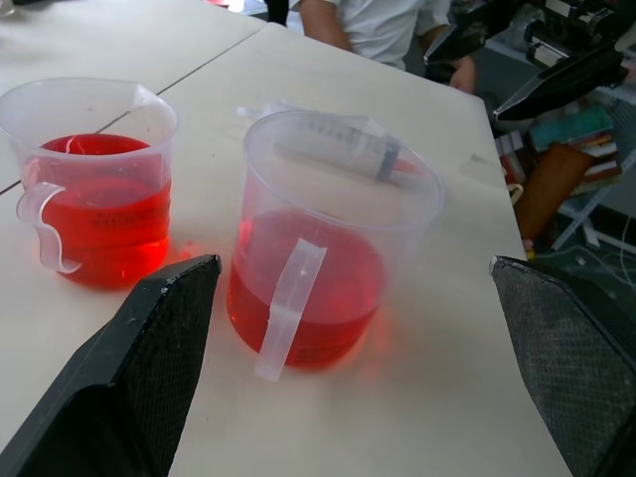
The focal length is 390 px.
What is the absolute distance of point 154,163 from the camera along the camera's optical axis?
0.597 feet

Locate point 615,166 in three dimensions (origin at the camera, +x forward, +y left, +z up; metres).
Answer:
(1.254, -0.961, 0.240)

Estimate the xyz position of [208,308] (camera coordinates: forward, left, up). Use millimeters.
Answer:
(93, 26, -16)

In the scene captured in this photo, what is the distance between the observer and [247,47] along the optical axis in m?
0.533

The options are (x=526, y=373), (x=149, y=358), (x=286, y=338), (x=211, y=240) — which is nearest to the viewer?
(x=149, y=358)

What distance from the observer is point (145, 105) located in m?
0.204

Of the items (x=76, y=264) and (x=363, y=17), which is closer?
(x=76, y=264)

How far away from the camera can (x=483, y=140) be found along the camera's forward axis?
0.506 m

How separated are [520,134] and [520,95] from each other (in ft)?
4.339

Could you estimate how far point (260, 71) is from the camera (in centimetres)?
48.4

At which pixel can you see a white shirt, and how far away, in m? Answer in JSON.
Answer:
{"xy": [382, 26], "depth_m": 0.884}

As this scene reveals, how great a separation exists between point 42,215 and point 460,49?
262 millimetres

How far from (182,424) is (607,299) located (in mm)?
81

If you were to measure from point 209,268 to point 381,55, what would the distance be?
944mm

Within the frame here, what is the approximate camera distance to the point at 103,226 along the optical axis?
0.590 feet

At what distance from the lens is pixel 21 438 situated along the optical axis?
0.052 meters

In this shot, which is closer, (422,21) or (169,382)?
(169,382)

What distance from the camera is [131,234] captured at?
194 mm
